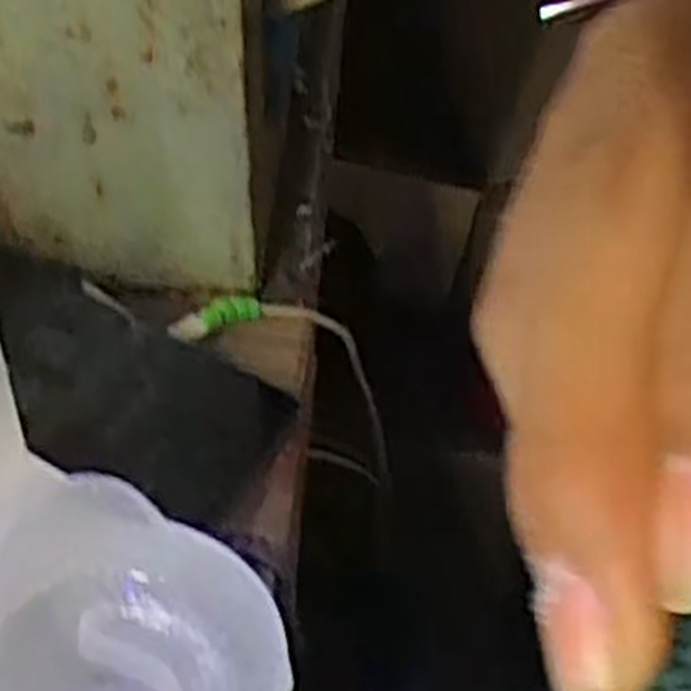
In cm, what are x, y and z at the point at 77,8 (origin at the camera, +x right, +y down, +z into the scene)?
(-9.0, -11.3, 39.2)

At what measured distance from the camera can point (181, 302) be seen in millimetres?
493

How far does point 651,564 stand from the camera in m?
0.116

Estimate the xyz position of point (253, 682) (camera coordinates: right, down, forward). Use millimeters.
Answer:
(-25, 93, 337)

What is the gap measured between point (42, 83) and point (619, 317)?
0.338 metres

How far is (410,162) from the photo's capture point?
105.0cm

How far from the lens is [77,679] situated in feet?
1.154

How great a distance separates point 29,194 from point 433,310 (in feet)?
1.843

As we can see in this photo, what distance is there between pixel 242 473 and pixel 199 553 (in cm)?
8.0

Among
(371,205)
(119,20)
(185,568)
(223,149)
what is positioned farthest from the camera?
(371,205)

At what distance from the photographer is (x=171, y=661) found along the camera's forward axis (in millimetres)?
344

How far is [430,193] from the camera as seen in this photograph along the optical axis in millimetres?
945

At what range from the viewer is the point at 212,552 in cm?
34.2

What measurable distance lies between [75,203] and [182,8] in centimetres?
10.0

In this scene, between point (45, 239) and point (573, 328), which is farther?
point (45, 239)

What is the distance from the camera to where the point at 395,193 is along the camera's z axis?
0.927m

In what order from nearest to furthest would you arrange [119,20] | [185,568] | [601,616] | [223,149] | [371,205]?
[601,616], [185,568], [119,20], [223,149], [371,205]

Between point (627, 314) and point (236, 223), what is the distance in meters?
0.359

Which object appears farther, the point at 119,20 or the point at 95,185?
the point at 95,185

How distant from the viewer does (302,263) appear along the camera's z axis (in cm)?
51.9

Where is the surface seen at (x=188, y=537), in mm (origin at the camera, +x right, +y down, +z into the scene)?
(-44, 54, 343)

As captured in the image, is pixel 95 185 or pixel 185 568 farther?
pixel 95 185

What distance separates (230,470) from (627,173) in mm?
311
